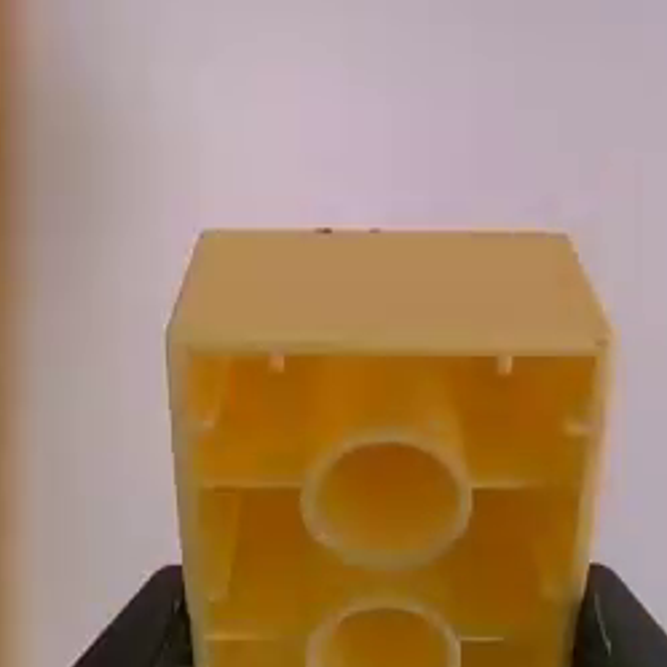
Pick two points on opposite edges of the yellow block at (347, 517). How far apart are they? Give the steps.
Real size ~ 3.2 cm
Edge pixels: (179, 516), (591, 519)
Size in pixels = sqrt((591 - 179)**2 + (519 - 516)**2) = 412 px
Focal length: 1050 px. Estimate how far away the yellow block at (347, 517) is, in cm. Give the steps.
Depth = focal length * real size / size in pixels = 1050 * 3.2 / 412 = 8.2 cm
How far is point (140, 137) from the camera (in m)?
0.185
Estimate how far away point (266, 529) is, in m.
0.085
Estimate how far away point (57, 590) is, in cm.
19.6
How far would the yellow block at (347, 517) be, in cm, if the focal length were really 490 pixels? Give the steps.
Depth = focal length * real size / size in pixels = 490 * 3.2 / 412 = 3.8 cm
